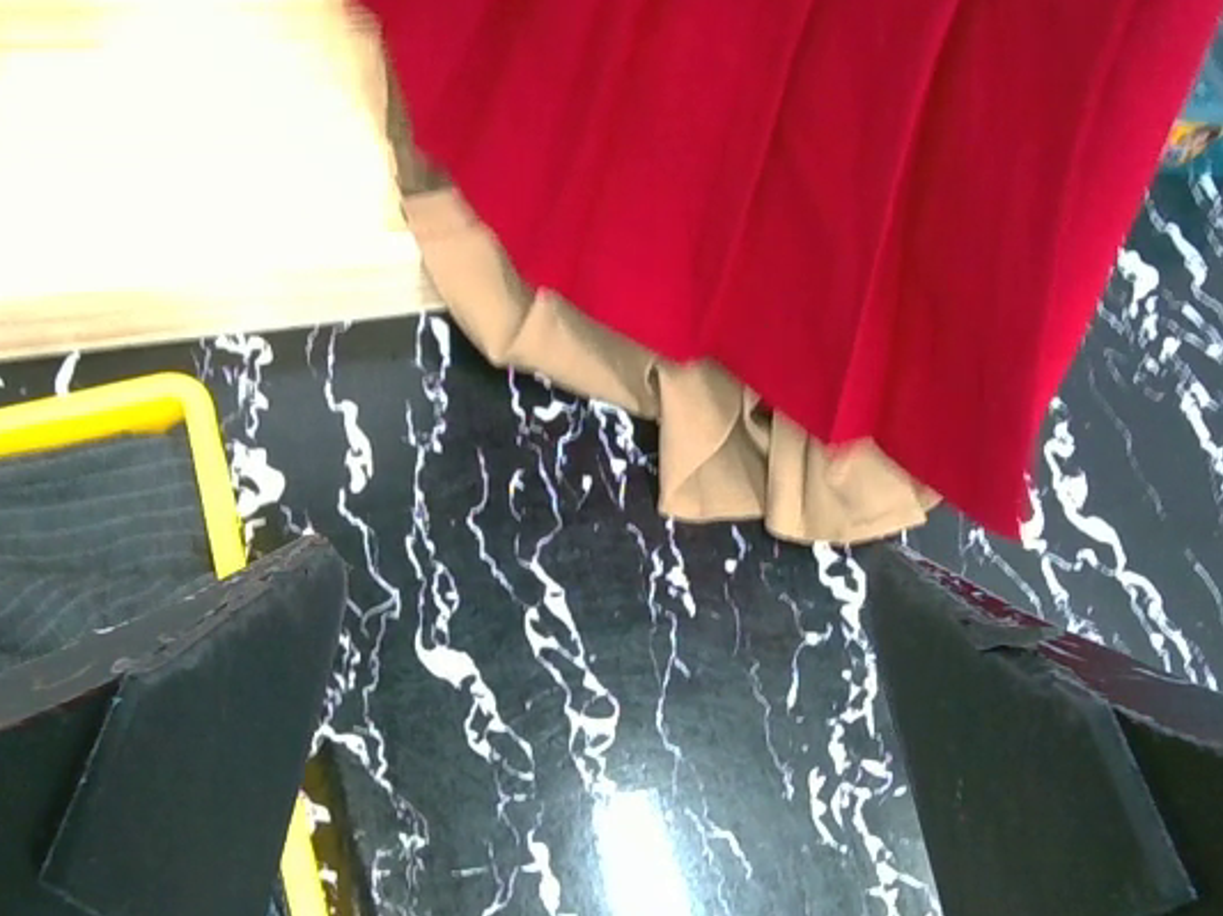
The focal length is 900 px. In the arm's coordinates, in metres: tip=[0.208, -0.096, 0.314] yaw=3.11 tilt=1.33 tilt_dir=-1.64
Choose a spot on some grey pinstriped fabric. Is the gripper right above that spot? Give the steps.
Grey pinstriped fabric: at (17, 554)
Going straight down, the gripper lands at: (503, 770)
Gap right in the picture ≈ -0.225 m
Gap up in the picture ≈ 0.080 m
Picture right, in the arm's axes = (cos(yaw), sin(yaw)) = (cos(3.11), sin(3.11)) = (-1.000, 0.032)
Picture up, in the arm's axes = (-sin(yaw), cos(yaw)) = (-0.032, -1.000)
Move = gap right × picture right + gap up × picture up = -0.225 × (-1.000, 0.032) + 0.080 × (-0.032, -1.000) = (0.222, -0.087) m
Target = tip + move = (0.208, -0.096) + (0.222, -0.087) = (0.430, -0.183) m
Distance to move = √(0.222² + (-0.087)²) = 0.238 m
Lined up (within 0.02 m)? 0.238 ≥ 0.02, so no
